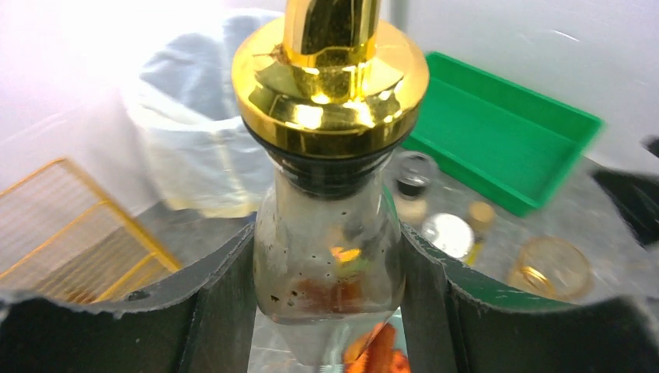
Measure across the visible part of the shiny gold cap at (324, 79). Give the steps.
Physical size ≈ 4.3 cm
Edge pixels: (232, 79), (428, 79)
Apparent size = 428 − 232 = 196 px
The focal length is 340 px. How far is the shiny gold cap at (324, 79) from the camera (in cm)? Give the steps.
Depth = focal length × physical size ÷ apparent size = 340 × 4.3 ÷ 196 = 7.5 cm
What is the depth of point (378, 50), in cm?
7.5
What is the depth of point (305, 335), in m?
0.132
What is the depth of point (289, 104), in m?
0.069
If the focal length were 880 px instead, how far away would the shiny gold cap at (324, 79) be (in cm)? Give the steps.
Depth = focal length × physical size ÷ apparent size = 880 × 4.3 ÷ 196 = 19.3 cm
